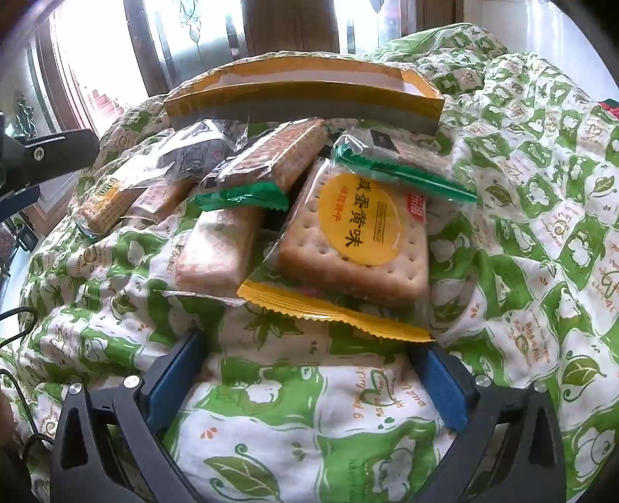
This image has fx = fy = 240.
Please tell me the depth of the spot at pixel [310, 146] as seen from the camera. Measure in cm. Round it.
13
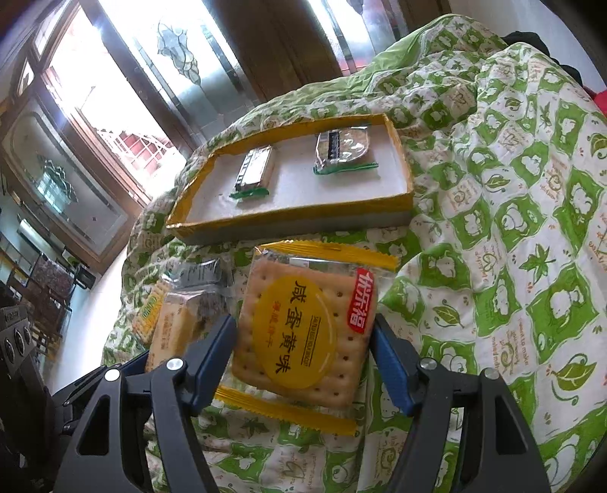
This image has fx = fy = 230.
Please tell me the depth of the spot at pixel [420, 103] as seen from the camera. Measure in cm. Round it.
25
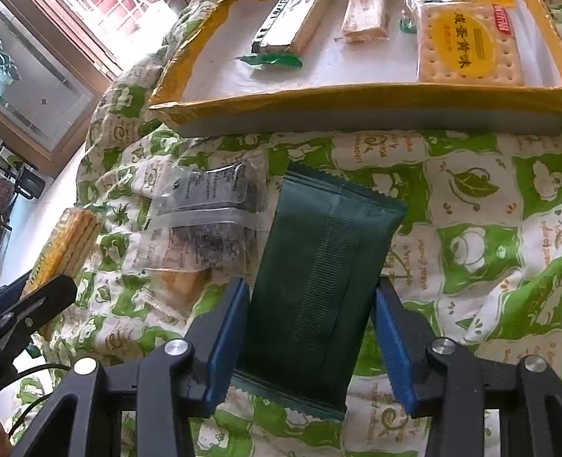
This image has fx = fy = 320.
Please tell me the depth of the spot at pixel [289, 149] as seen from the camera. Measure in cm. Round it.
19
